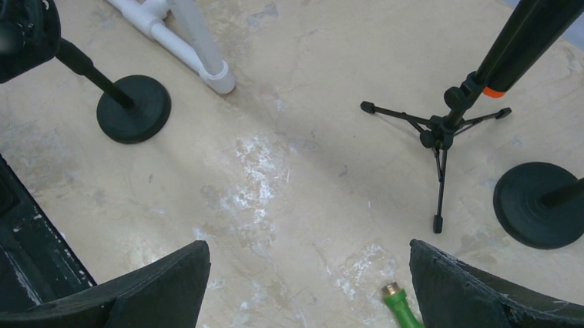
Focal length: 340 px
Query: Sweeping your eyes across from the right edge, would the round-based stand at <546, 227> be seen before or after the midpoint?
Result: before
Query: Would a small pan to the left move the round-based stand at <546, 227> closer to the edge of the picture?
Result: yes
